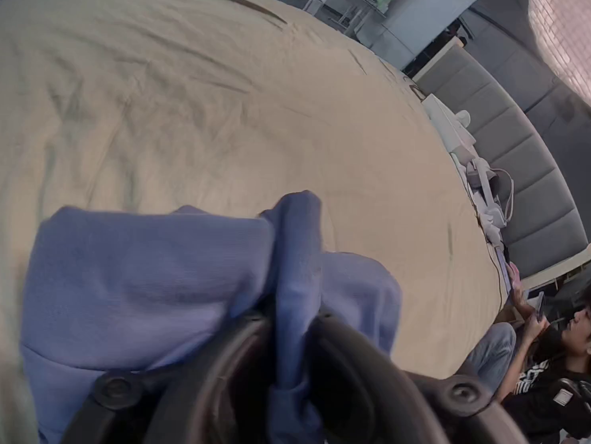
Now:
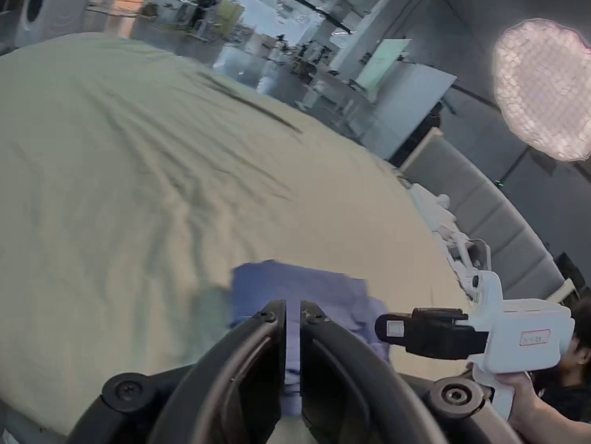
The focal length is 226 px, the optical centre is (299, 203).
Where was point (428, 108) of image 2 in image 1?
[445, 23]
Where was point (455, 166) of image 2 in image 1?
[478, 82]
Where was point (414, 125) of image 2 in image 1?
[428, 40]
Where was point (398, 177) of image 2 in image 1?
[410, 86]
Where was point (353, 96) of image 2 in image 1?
[362, 6]
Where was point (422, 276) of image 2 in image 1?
[438, 208]
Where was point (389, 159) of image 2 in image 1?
[400, 69]
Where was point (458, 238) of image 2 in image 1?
[479, 166]
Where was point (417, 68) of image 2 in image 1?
out of view
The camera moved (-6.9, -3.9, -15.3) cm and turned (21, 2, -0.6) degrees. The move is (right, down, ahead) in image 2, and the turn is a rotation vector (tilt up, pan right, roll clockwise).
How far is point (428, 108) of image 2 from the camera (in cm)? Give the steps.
Match in image 1: (445, 23)
Lens distortion: too large to triangulate
Estimated depth ~ 252.5 cm
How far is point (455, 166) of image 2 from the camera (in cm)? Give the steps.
Match in image 1: (478, 82)
Lens distortion: too large to triangulate
Estimated depth ~ 104.5 cm
